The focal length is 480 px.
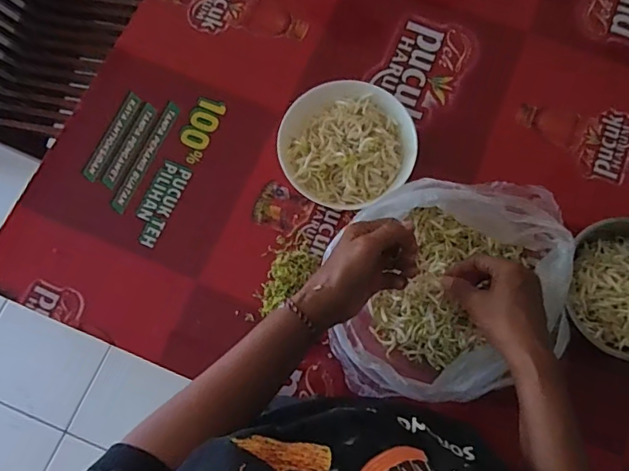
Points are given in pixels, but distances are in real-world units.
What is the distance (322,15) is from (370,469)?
525 millimetres

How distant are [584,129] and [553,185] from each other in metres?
0.09

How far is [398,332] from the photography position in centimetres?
48.2

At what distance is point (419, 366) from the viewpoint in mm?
488

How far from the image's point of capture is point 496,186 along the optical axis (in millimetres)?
436

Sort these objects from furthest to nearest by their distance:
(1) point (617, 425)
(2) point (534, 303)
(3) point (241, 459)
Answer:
(1) point (617, 425)
(2) point (534, 303)
(3) point (241, 459)

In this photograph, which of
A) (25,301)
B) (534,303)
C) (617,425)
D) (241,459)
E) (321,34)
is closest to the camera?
(241,459)

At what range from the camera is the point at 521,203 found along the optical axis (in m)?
0.46

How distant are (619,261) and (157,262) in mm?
483

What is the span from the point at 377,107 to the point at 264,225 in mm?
179

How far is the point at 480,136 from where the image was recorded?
1.824 ft

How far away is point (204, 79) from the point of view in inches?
23.24

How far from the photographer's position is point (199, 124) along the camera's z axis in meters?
0.58

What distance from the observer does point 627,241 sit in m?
0.48

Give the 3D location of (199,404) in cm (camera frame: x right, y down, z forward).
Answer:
(-8.1, 12.1, 35.4)

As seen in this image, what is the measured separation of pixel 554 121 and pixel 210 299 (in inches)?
17.62

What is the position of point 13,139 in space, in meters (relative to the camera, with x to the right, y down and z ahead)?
(-0.606, -0.194, 1.036)

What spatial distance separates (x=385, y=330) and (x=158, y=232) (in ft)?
0.89

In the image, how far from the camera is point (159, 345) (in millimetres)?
520

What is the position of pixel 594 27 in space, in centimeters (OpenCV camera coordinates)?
(35.5, -26.5, 58.7)

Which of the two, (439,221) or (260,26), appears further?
(260,26)

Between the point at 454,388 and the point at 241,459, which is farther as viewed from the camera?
the point at 454,388

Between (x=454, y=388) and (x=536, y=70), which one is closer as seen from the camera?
(x=454, y=388)
